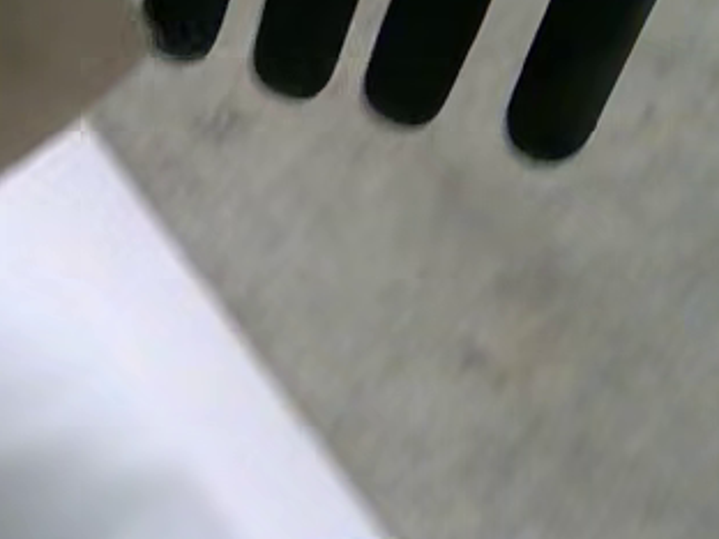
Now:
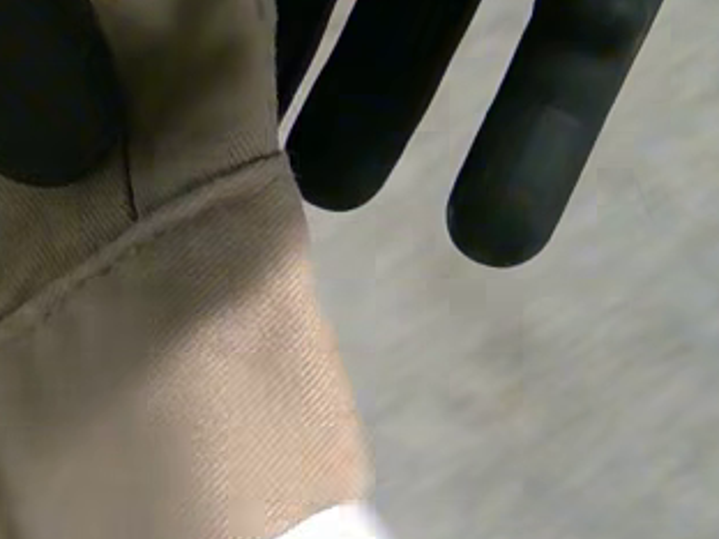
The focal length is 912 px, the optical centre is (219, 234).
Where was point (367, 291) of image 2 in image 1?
[355, 221]
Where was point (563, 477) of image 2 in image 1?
[613, 443]
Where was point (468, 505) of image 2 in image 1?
[494, 489]
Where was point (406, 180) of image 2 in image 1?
hidden
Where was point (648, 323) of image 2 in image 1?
[710, 235]
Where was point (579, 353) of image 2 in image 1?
[625, 280]
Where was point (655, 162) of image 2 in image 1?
[705, 33]
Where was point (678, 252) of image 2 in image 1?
out of view
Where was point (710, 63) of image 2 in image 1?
out of view
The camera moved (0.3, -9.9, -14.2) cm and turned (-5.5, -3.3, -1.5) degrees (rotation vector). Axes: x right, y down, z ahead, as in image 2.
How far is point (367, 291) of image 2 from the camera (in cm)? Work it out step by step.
In image 1: (355, 221)
Lens distortion: small
Without the rotation = (355, 221) rotated by (5.5, 3.3, 1.5) degrees = (412, 137)
Shift in y = 137 − 291 = -154 px
Pixels from centre = 137 − 234 = -97 px
Depth = (focal length × move down − pixels from centre × move ahead) ÷ shift = (912 × (-9.9) − (-97) × (-14.2)) ÷ (-154) = (-9028.8 − 1377.4) ÷ (-154) = -10406.2 ÷ (-154) = 67.6 cm
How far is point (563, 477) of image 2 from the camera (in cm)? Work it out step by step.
In image 1: (613, 443)
Lens distortion: small
Without the rotation = (613, 443) rotated by (5.5, 3.3, 1.5) degrees = (665, 368)
Shift in y = 368 − 477 = -109 px
Pixels from centre = 368 − 234 = 134 px
Depth = (focal length × move down − pixels from centre × move ahead) ÷ shift = (912 × (-9.9) − 134 × (-14.2)) ÷ (-109) = (-9028.8 − (-1902.8)) ÷ (-109) = -7126 ÷ (-109) = 65.4 cm
